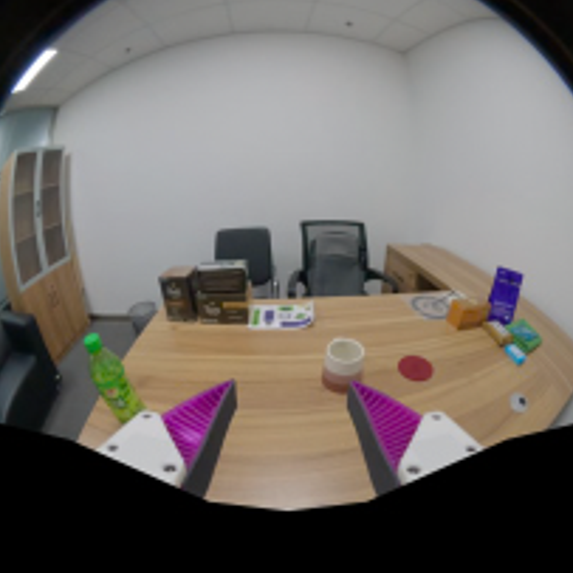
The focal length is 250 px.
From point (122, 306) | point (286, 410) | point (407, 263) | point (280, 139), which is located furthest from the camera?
point (122, 306)

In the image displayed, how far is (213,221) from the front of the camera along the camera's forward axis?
177.9cm

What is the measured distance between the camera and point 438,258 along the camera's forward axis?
4.196ft

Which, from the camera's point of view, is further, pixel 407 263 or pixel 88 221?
pixel 88 221

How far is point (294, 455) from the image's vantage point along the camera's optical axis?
0.320 meters

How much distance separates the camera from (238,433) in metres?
0.362

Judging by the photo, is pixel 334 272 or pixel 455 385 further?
pixel 334 272

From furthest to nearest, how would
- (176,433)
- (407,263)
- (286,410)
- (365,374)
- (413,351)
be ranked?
(407,263) > (413,351) > (365,374) > (286,410) > (176,433)

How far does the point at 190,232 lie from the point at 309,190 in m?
0.964

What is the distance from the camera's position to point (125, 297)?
78.41 inches

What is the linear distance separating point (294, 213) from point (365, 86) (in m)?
1.243

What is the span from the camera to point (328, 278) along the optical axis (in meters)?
1.382

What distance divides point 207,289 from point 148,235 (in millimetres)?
1531

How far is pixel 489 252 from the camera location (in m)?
1.018

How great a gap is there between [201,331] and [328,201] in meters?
1.449

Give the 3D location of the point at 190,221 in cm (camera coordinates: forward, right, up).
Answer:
(176.6, -74.4, 50.2)

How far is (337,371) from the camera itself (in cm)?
43.1

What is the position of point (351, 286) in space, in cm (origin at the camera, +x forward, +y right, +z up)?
(140.4, 37.7, 0.0)

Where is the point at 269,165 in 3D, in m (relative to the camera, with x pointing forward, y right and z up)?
(1.632, -0.125, 0.878)

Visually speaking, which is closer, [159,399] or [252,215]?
[159,399]

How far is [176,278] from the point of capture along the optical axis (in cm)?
64.5

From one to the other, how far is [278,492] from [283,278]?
176.6cm

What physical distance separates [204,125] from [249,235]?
945mm
